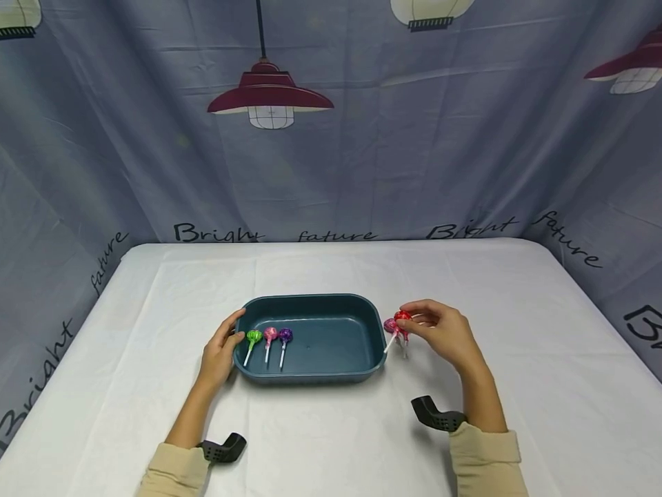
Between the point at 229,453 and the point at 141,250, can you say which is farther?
the point at 141,250

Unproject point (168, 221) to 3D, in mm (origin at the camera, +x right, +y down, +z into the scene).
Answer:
(-388, -71, 748)

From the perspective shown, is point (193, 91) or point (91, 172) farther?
point (91, 172)

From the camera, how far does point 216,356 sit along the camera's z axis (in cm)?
49.3

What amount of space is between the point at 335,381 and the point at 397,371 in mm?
108

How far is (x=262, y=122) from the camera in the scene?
0.555 metres

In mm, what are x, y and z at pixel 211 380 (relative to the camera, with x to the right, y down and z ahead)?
(-177, 218, 472)

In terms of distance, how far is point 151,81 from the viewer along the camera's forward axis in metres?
0.483

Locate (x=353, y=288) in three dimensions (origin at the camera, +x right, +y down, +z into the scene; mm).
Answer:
(46, 94, 693)

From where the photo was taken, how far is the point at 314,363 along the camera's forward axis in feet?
1.845

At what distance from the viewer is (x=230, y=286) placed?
688 millimetres

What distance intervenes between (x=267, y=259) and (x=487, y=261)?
0.496 m

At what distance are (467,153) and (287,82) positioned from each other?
0.356 meters

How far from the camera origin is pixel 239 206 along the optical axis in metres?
0.700

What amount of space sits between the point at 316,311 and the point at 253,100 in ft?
1.402

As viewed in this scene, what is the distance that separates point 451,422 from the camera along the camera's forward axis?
0.417 meters

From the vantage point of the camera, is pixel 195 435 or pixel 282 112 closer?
pixel 195 435

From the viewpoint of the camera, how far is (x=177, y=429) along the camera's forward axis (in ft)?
1.422

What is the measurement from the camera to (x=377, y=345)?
1.864 feet

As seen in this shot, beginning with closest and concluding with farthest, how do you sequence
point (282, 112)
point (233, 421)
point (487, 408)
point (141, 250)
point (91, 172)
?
point (487, 408), point (233, 421), point (282, 112), point (91, 172), point (141, 250)

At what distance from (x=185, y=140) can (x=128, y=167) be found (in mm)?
158

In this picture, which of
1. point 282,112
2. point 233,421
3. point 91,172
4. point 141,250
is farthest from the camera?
point 141,250

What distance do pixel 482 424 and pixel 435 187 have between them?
0.458 meters
